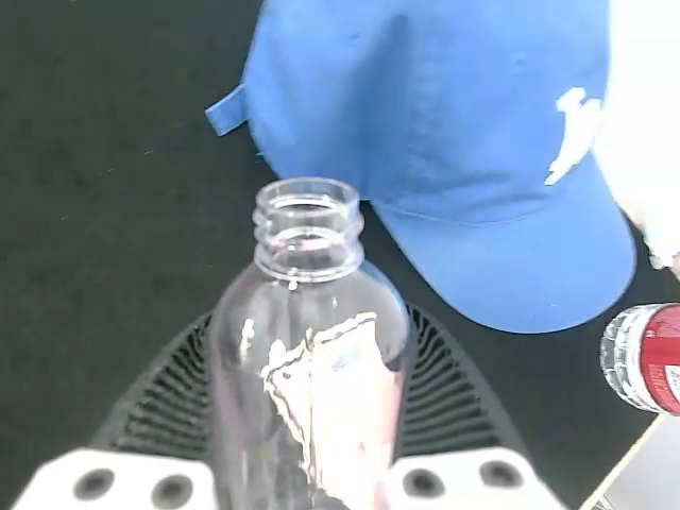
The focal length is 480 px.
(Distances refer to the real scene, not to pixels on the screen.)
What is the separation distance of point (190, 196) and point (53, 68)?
97 mm

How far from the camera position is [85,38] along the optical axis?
258 millimetres

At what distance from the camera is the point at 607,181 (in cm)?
30.0

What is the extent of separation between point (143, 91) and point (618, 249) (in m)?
0.288

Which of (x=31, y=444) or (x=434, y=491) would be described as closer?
(x=434, y=491)

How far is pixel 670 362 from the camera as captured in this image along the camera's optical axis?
252mm

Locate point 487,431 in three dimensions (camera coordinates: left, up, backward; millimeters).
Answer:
(-28, -34, -89)

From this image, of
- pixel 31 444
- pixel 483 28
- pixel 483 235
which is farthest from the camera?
pixel 483 235

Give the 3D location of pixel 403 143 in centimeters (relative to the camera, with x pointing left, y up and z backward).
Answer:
(-2.9, 4.4, -20.2)

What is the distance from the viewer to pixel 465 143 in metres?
0.200

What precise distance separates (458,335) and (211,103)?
189mm

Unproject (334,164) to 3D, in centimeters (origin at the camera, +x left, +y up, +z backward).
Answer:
(0.0, 3.9, -22.4)

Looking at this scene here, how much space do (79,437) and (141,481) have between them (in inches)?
7.25

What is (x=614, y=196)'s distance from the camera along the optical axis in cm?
30.3

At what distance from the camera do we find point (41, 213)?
24.0 centimetres

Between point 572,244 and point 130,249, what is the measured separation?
246mm

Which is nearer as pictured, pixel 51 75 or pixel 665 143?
pixel 51 75

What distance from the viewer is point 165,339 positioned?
0.793 ft

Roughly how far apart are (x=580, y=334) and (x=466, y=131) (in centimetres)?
16.6

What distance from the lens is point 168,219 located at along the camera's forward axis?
0.251 meters

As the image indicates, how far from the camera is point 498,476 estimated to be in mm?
79

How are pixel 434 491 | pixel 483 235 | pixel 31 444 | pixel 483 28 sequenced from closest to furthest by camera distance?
pixel 434 491 < pixel 483 28 < pixel 31 444 < pixel 483 235

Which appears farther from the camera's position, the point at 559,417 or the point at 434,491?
the point at 559,417
